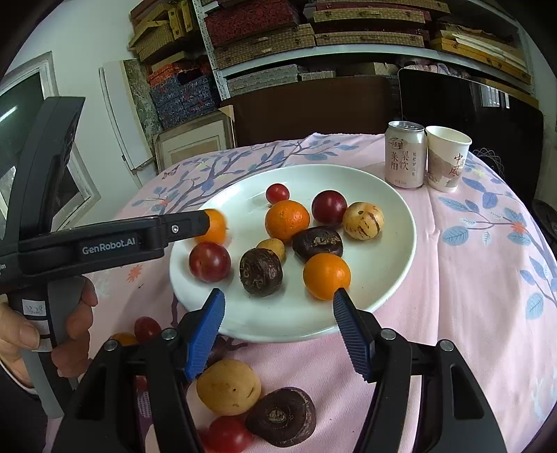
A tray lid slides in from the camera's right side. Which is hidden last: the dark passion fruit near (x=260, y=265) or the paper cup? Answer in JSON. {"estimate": "the dark passion fruit"}
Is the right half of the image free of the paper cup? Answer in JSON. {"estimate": "no"}
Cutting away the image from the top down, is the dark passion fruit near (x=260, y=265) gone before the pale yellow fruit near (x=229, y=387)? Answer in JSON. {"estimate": "yes"}
